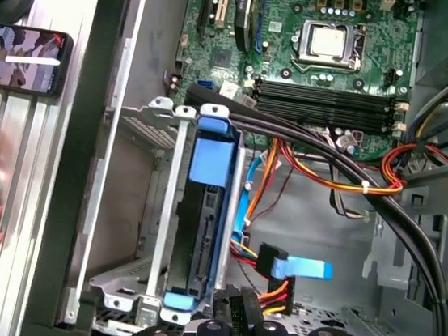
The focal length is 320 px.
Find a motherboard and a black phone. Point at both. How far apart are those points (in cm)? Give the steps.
Motherboard: pixel (314, 53), depth ≈ 33.2 cm
Black phone: pixel (17, 58), depth ≈ 37.9 cm
Difference in the image plane ≈ 34.1 cm
Depth difference = 37.9 − 33.2 = 4.7 cm
Straight-line distance = √(difference in the image plane² + depth difference²) = √(34.1² + 4.7²) = 34.4 cm
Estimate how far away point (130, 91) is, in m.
0.261
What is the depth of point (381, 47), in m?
0.331
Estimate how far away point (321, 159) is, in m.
0.335
